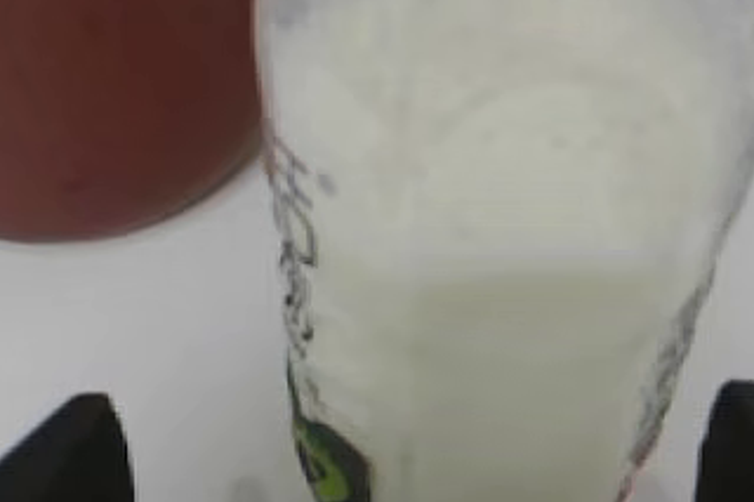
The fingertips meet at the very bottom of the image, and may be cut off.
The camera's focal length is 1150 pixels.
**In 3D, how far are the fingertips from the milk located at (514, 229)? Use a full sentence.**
The gap between the jaw tips and the milk located at (514, 229) is about 31 mm.

